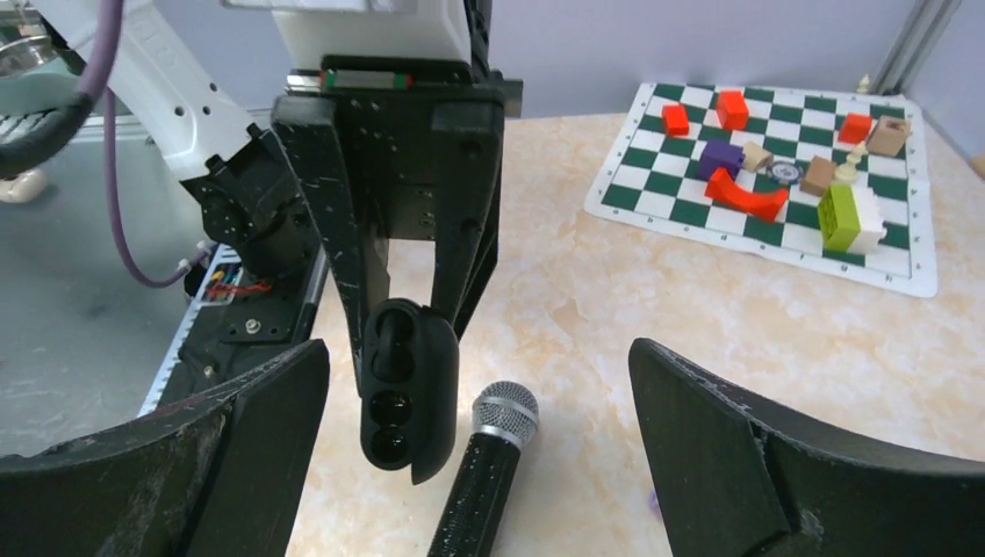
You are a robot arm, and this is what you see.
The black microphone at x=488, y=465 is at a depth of 0.346 m.
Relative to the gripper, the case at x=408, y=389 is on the left.
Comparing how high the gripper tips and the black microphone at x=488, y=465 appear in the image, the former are higher.
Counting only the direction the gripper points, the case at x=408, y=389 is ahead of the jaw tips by 0.009 m.
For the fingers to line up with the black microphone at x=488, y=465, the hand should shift 0.001 m to the right.
